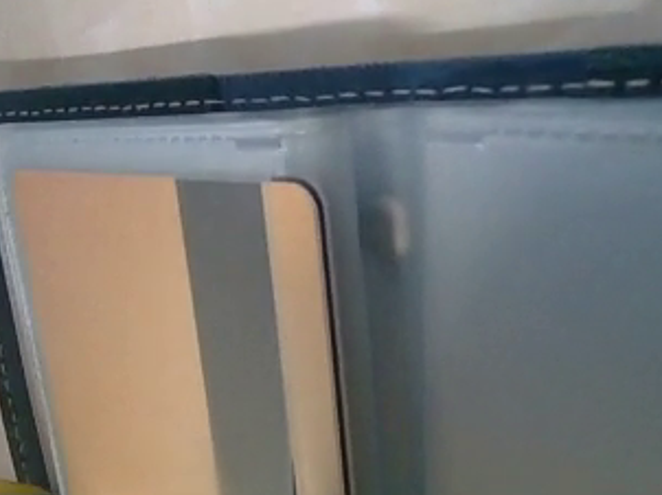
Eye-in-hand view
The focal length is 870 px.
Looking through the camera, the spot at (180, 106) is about 104 mm away.
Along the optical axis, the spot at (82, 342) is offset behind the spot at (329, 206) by 32 mm.
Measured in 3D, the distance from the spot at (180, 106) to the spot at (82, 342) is 39 mm.
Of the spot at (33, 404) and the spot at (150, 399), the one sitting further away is the spot at (33, 404).
